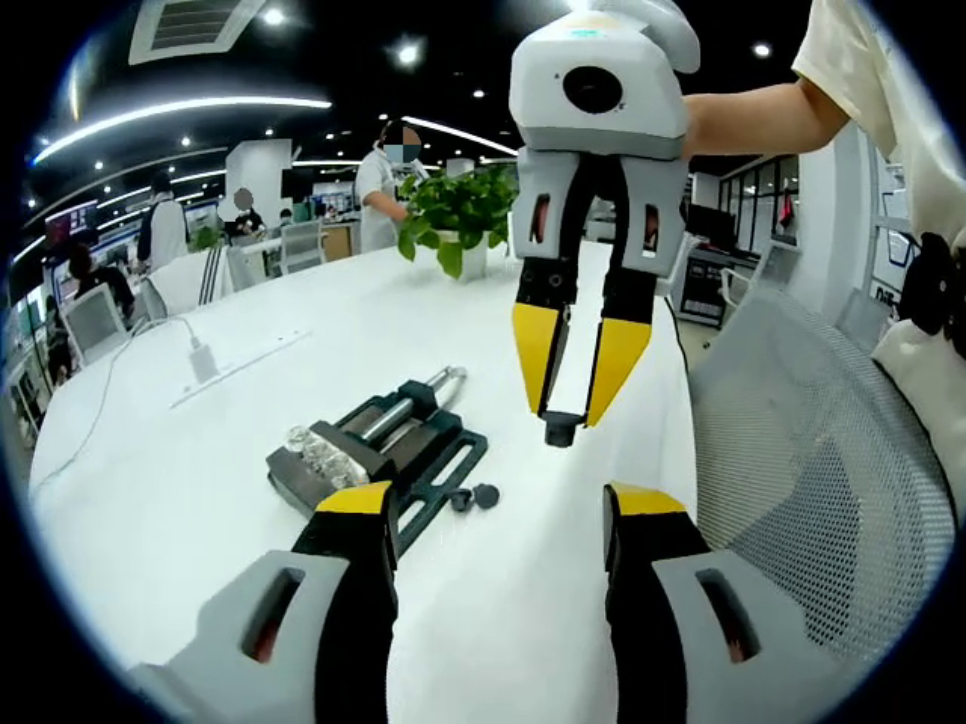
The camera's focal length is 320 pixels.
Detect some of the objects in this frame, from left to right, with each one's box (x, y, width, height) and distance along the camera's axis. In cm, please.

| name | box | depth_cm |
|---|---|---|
| gray mesh chair | [281, 220, 44, 55] | 261.0 |
| green potted plant | [398, 166, 120, 115] | 69.4 |

